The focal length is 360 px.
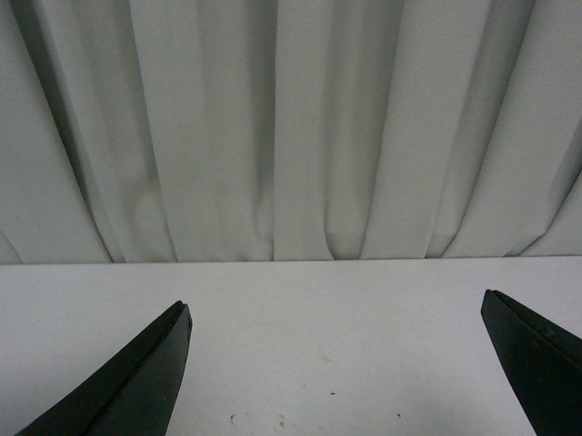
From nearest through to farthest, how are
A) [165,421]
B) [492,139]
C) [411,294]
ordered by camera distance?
[165,421] < [492,139] < [411,294]

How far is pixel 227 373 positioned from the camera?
0.376 metres

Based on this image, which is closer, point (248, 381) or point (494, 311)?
point (494, 311)

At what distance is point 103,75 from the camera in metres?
0.378

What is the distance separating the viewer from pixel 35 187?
456 mm

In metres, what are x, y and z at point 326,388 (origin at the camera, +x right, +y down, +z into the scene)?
(0.036, 0.166, 0.360)

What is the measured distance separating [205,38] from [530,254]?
21.21 inches

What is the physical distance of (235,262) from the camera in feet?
1.764

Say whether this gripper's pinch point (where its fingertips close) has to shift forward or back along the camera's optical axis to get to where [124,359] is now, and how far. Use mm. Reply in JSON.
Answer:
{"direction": "back", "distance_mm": 25}

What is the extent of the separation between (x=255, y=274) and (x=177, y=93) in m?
0.260

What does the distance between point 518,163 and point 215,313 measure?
409 mm

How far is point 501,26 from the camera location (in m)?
0.364

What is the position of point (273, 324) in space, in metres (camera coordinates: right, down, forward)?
(-0.022, 0.123, 0.436)

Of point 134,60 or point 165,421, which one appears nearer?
point 165,421

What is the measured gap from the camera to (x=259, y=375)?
0.374 m

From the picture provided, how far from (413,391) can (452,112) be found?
0.293 metres

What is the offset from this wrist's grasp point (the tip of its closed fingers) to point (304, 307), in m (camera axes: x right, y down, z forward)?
(0.008, 0.086, 0.359)

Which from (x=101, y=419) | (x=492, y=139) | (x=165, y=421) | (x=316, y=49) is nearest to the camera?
(x=101, y=419)

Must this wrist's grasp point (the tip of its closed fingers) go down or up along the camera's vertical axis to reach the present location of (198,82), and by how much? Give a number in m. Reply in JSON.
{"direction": "up", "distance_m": 0.167}

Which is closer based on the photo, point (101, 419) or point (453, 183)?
point (101, 419)

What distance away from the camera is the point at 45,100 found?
40.3cm

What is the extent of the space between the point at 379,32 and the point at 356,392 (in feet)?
1.194

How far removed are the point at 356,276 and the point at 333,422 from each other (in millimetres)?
217

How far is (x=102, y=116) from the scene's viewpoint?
1.307 feet

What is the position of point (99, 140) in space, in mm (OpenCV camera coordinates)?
(-219, -94, 410)

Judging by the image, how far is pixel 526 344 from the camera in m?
0.082

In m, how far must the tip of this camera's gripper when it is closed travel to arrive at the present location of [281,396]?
0.293
